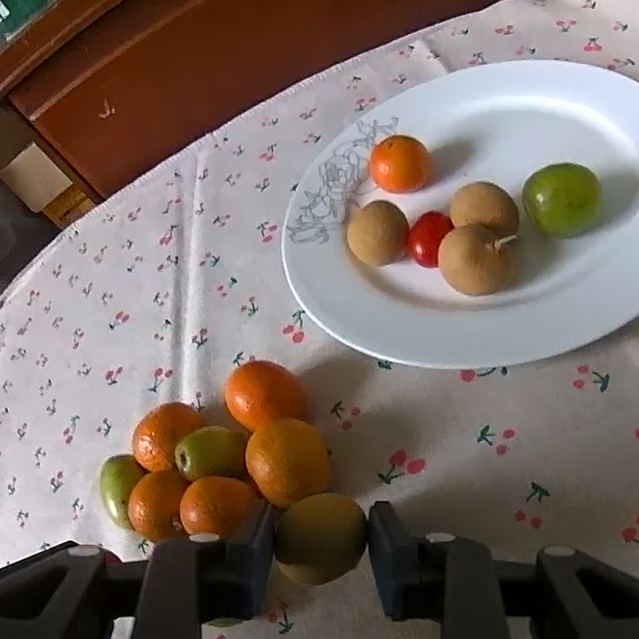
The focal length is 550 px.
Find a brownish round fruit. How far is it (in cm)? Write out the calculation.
Location: (321, 539)
Endpoints: (320, 494), (320, 584)
Apparent size = 584 - 494 = 90 px
Physical size ≈ 2.4 cm
Depth = focal length * physical size / apparent size = 550 * 2.4 / 90 = 14.7 cm
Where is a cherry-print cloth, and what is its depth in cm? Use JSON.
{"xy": [583, 448], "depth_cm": 16.4}
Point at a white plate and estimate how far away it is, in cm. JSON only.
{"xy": [583, 103], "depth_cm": 23.1}
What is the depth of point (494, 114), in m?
0.26
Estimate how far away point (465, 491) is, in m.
0.18
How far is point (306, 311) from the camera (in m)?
0.23
